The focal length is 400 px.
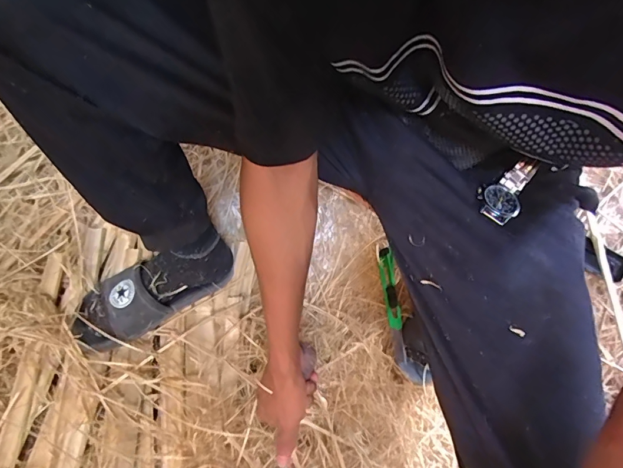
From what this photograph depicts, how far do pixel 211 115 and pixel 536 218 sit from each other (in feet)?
1.101

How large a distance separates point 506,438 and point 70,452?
0.575 m

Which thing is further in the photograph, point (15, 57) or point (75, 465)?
point (75, 465)

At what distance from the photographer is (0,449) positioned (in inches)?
21.37

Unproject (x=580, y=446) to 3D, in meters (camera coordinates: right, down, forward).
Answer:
(0.213, 0.169, 0.315)

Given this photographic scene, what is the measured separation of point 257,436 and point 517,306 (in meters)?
0.411

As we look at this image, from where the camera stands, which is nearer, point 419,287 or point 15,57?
point 15,57

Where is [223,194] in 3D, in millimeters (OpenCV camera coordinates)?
(-170, -76, 765)

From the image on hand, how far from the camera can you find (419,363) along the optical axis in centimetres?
67.4

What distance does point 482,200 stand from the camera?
389 millimetres

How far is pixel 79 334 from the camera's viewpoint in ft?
1.921

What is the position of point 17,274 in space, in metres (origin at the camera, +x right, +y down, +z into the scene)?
(-0.458, 0.063, 0.619)

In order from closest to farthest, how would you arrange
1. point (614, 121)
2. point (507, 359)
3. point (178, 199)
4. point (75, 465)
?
point (614, 121)
point (507, 359)
point (178, 199)
point (75, 465)

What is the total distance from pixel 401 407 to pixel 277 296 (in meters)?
0.377

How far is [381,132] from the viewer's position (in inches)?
14.69

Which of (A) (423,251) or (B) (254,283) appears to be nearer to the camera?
(A) (423,251)

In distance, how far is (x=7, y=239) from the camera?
0.683m

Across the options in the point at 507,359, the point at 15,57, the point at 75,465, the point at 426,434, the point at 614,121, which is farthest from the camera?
the point at 426,434

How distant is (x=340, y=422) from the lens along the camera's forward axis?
0.623 meters

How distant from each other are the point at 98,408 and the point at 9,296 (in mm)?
223

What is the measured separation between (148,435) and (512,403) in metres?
0.494

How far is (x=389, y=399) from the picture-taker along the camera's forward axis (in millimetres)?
658

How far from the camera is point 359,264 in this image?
729 millimetres
